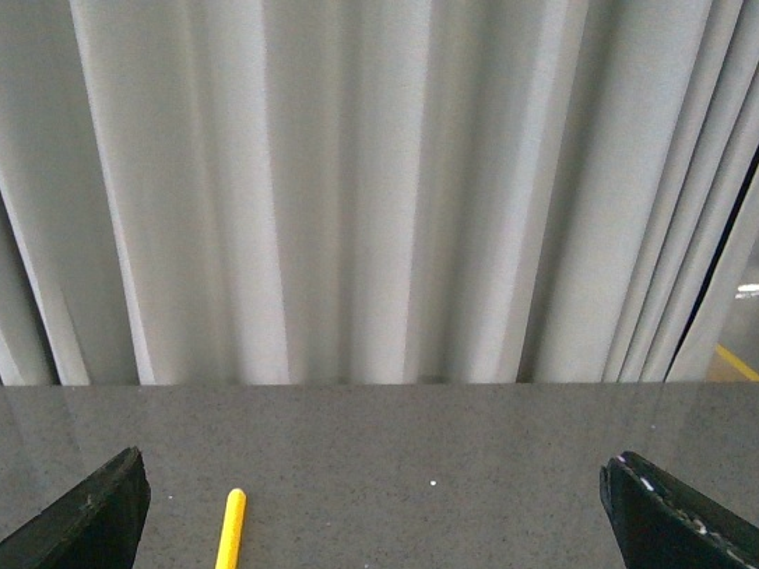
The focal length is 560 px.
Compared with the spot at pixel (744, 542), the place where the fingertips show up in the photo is higher.
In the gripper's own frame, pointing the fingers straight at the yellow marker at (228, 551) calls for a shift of 82 mm left and 294 mm down.
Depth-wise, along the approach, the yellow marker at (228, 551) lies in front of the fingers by 222 mm.
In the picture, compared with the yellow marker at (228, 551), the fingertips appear higher.
